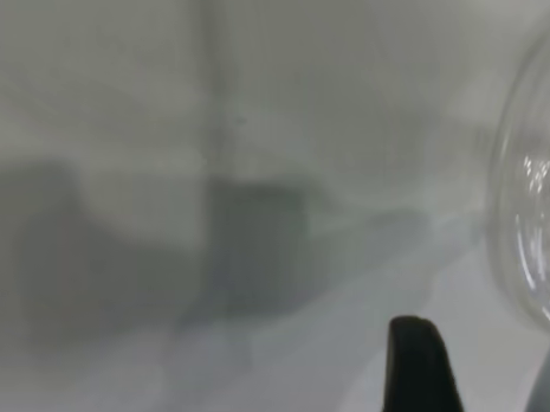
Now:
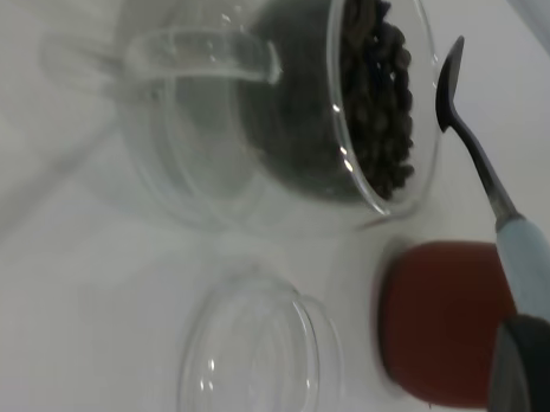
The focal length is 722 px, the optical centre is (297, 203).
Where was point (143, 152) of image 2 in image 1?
out of view
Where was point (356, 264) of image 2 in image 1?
out of view
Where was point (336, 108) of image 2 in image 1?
out of view
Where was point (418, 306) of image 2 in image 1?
out of view
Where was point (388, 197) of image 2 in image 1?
out of view
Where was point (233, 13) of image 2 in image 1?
out of view
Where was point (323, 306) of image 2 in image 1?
out of view
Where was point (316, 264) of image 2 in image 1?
out of view
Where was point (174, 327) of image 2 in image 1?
out of view
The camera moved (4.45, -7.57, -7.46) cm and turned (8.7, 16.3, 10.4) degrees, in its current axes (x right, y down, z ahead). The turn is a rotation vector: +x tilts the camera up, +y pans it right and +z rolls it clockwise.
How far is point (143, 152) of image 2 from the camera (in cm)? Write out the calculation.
In image 1: out of view, so can't triangulate
Depth ≈ 24.8 cm
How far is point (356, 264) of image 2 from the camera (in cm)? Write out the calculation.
In image 1: out of view, so can't triangulate
Depth ≈ 38.0 cm
